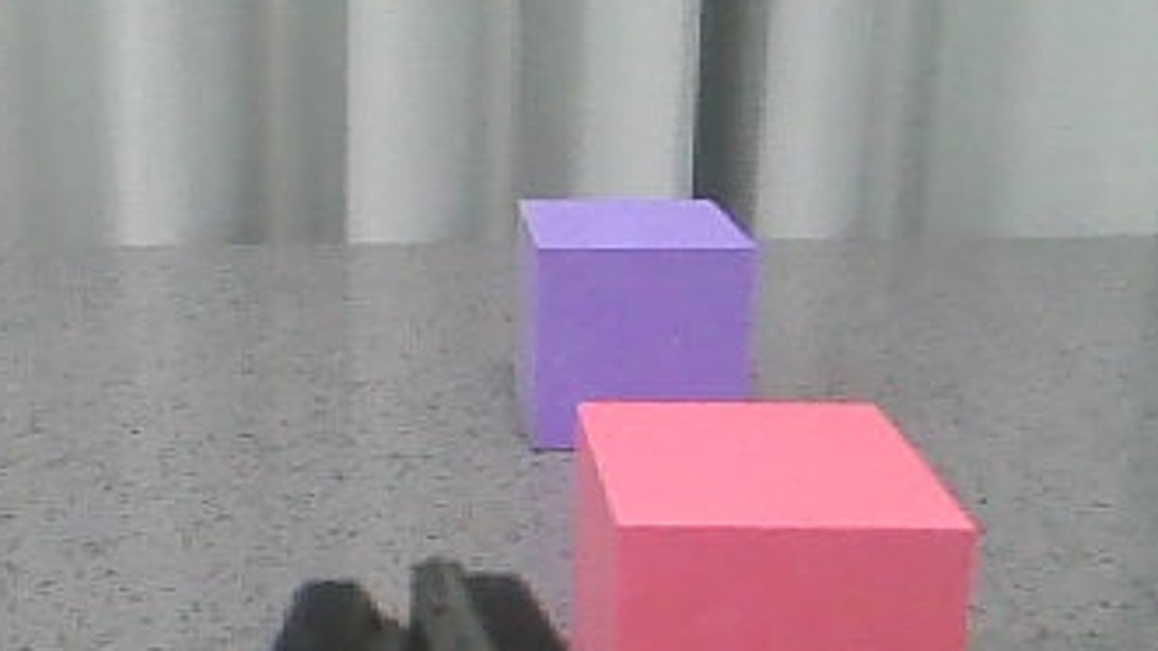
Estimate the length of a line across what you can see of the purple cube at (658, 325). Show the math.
True span ≈ 6.3 cm
Edges: (523, 325), (750, 325)
Span in the image = 750 − 523 = 227 px
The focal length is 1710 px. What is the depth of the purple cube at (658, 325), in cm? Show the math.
Distance = focal length × true span ÷ span in the image = 1710 × 6.3 ÷ 227 = 47.5 cm
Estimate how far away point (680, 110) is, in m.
0.721
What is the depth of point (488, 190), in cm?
74.1
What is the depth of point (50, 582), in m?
0.402
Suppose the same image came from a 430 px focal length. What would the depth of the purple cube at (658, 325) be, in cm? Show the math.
Distance = focal length × true span ÷ span in the image = 430 × 6.3 ÷ 227 = 11.9 cm
